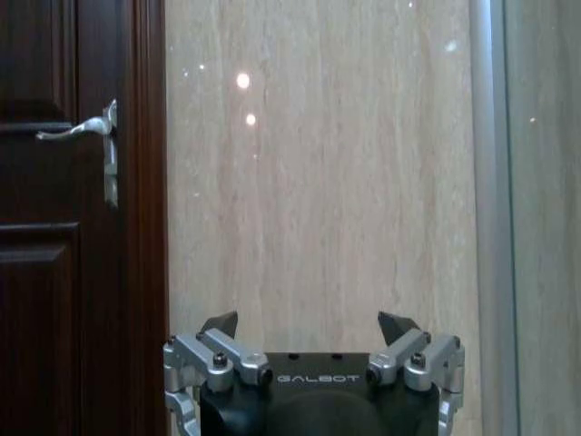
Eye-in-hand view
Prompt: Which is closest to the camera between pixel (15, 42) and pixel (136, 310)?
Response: Pixel (136, 310) is closer to the camera.

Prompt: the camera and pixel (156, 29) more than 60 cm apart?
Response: No

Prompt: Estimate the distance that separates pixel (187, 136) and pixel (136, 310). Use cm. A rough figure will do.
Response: Roughly 20 cm.

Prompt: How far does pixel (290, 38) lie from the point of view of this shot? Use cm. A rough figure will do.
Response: Close to 47 cm.

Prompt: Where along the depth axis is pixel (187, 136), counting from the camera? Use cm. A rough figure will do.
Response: Pixel (187, 136) sits about 45 cm away.

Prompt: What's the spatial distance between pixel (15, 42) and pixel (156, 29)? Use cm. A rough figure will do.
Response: I get 31 cm.

